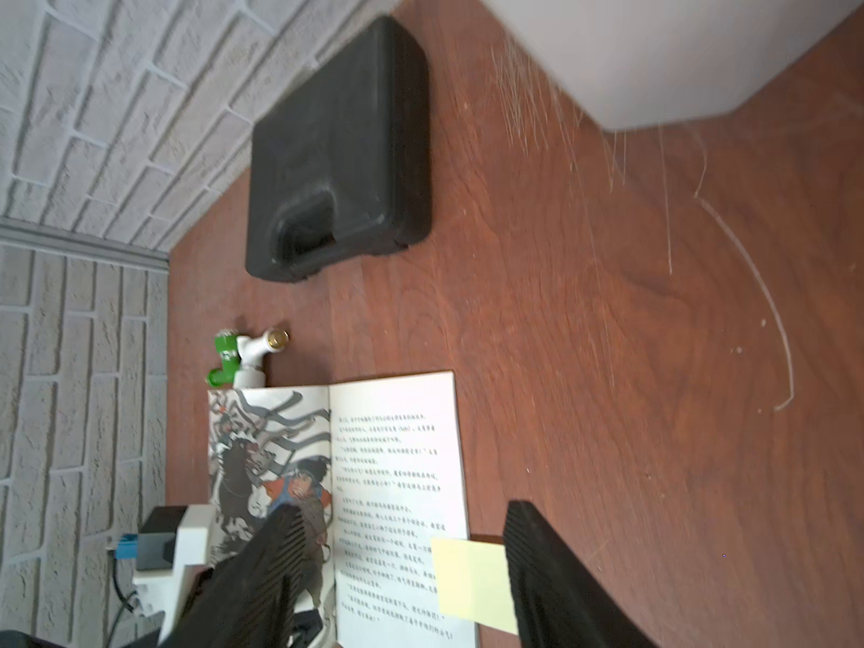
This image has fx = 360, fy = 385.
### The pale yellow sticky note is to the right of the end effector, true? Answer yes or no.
yes

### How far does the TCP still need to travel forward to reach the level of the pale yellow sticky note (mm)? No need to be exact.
around 108mm

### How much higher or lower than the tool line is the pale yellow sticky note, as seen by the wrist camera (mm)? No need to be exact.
down: 202mm

